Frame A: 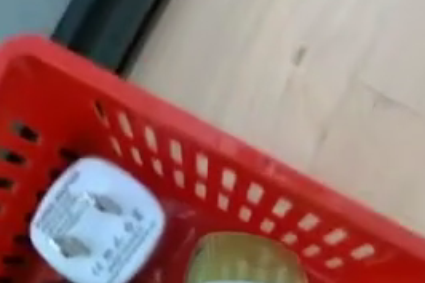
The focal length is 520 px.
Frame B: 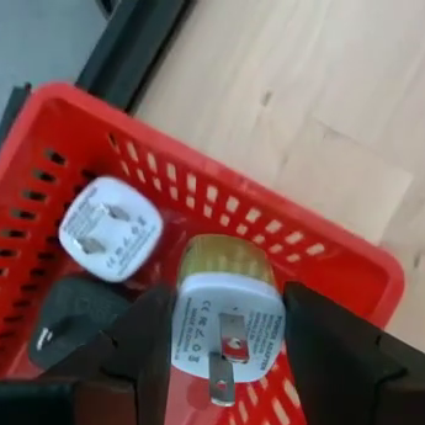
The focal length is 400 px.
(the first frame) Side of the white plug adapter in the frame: left.
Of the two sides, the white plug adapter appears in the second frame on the left.
